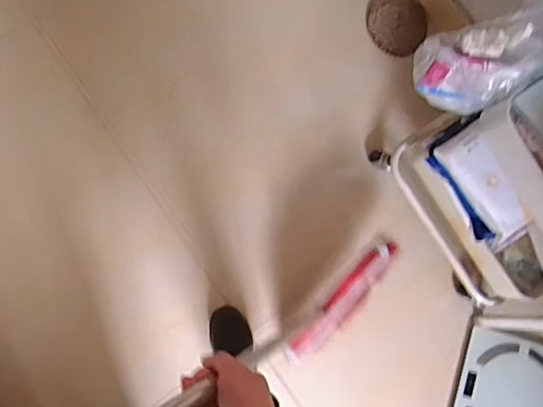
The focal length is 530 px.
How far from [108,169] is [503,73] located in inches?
31.27

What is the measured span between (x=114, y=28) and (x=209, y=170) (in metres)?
0.364

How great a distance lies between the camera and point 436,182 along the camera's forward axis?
3.441 feet

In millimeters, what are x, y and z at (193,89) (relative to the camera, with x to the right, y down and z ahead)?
(-171, -249, 1155)

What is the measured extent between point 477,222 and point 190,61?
2.244ft

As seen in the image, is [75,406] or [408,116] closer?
[75,406]

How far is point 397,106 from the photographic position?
1.238 metres

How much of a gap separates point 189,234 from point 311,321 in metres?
0.323

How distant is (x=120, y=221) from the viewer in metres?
1.135

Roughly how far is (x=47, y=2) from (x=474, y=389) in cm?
126.4

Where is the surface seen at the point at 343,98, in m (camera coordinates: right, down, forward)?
(0.161, -0.235, 1.180)

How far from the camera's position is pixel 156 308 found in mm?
1119

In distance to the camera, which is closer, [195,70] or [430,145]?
[430,145]

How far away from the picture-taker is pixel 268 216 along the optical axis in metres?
1.167

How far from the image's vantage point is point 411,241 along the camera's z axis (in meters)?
1.197

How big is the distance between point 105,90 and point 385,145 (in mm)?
635

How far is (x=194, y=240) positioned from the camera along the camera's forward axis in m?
1.138

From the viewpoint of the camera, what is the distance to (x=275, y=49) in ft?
3.790

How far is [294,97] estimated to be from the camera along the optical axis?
115.8 centimetres

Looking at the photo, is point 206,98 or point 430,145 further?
point 206,98

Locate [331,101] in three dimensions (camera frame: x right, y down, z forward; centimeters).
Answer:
(13.4, -22.7, 117.4)
